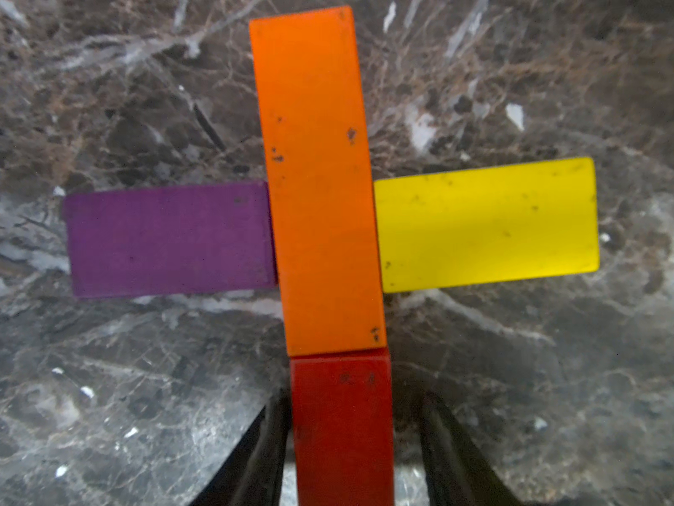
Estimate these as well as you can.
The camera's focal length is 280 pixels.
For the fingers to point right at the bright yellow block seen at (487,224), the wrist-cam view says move up.
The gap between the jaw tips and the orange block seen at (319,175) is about 71 mm.
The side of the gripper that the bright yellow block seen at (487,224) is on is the right.
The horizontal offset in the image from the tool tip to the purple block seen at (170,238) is 50 mm left.
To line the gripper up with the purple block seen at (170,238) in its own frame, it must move 53 mm up.
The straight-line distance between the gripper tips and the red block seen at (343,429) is 14 mm.
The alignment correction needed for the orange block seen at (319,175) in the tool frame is 8 mm left and 69 mm up.
